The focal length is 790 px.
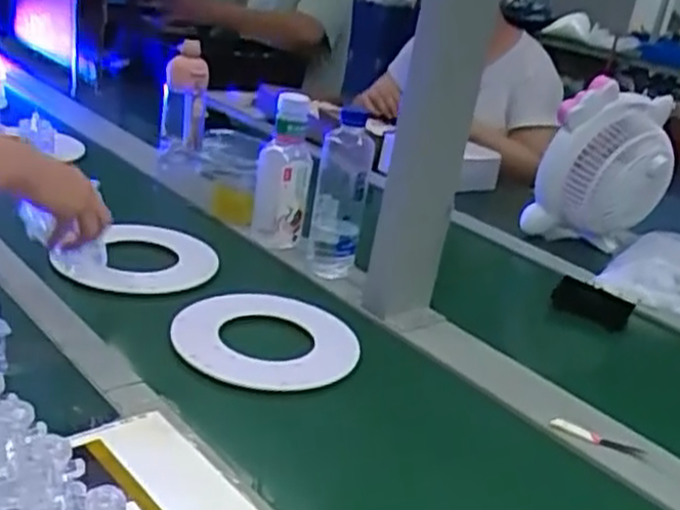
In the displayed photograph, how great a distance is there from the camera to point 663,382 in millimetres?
1215

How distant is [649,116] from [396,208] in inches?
19.23

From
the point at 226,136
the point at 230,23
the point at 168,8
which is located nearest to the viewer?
the point at 226,136

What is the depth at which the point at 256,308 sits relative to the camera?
91.3cm

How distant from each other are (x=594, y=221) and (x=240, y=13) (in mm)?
1060

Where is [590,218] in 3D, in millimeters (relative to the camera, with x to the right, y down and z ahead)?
(392, -57, 1237)

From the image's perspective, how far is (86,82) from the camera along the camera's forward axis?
199.2 cm

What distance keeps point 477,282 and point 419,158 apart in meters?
0.34

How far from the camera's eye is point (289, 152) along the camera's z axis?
1.01 meters

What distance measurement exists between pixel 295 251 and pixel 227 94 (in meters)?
0.90

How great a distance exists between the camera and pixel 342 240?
1.01 metres

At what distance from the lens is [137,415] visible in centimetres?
68.0

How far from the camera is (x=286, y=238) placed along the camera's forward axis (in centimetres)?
107.5

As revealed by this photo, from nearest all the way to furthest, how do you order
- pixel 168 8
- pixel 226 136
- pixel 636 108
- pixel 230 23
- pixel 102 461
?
pixel 102 461, pixel 636 108, pixel 226 136, pixel 230 23, pixel 168 8

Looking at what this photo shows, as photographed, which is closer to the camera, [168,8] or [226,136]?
[226,136]

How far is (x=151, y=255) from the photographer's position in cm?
101.4

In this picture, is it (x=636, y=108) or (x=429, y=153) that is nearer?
(x=429, y=153)

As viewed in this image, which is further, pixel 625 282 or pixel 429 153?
pixel 625 282

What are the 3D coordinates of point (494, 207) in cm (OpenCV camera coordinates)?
(31.4, -9.7, 160.9)

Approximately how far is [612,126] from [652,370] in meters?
0.37

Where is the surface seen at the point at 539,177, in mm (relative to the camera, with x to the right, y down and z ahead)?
(306, -119, 1215)

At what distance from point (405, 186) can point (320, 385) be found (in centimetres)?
28.1

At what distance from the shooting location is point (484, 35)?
82.2 centimetres
